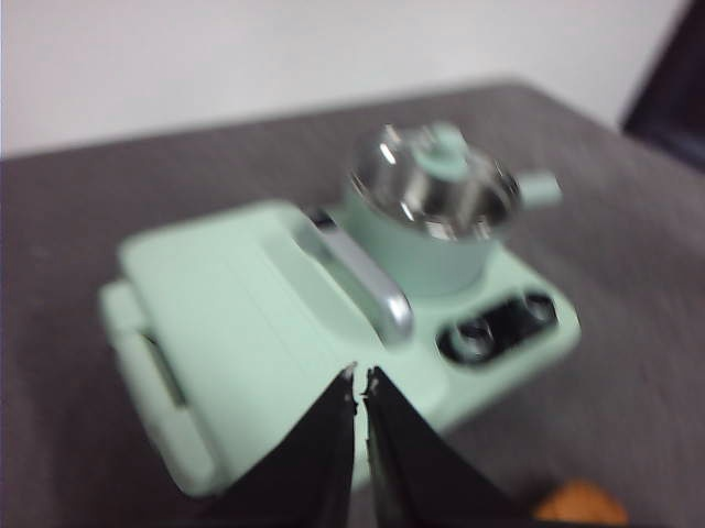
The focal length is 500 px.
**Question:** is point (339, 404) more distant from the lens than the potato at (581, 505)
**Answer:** no

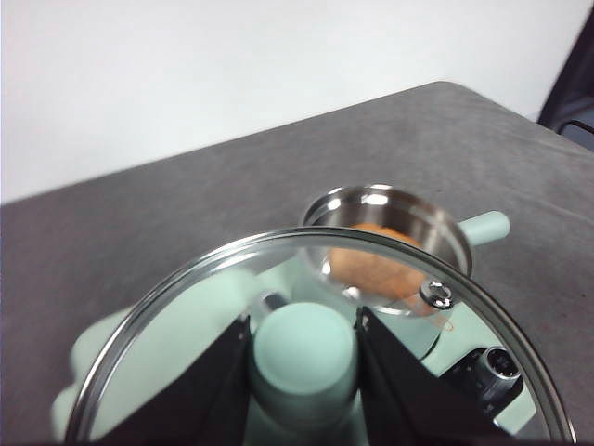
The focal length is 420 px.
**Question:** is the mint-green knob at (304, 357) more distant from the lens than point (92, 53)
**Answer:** no

